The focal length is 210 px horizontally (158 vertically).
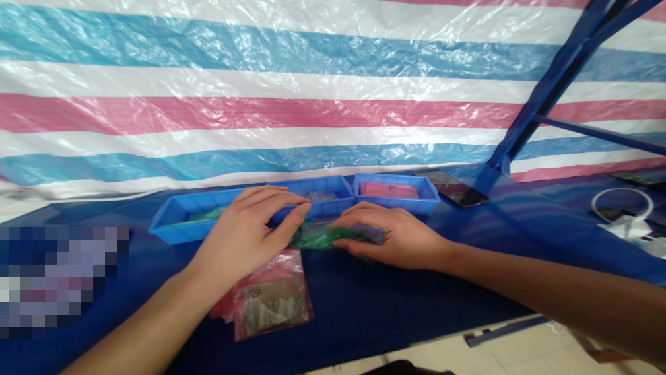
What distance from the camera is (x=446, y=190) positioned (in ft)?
2.136

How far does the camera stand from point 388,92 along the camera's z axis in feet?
1.452

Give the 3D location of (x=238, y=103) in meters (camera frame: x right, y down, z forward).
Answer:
(-0.173, -0.205, 0.409)

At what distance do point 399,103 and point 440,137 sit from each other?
158 mm

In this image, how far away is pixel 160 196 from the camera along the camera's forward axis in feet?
1.603

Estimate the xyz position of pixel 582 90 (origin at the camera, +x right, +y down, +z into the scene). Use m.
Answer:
(0.566, -0.290, 0.446)

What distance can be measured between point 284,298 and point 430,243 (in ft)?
0.608

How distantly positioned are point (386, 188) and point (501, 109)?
36.6cm

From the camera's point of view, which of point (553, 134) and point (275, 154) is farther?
point (553, 134)

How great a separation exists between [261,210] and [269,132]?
0.285 metres

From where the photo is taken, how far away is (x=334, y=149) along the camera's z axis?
20.30 inches

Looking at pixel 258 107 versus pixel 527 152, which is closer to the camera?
pixel 258 107

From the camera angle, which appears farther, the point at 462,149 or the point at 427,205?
the point at 462,149

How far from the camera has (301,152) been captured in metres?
0.496

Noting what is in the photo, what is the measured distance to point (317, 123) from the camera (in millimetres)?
458

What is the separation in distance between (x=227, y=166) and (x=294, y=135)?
17.5cm

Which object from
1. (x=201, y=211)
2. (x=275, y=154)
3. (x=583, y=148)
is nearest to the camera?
(x=201, y=211)

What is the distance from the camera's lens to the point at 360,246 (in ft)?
0.829

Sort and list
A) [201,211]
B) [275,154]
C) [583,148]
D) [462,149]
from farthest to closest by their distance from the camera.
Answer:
[583,148], [462,149], [275,154], [201,211]

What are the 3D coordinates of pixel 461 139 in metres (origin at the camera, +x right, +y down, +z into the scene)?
(0.327, -0.163, 0.524)

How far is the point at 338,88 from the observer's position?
0.420m

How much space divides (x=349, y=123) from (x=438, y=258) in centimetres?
38.4

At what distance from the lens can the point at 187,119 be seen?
1.348 ft
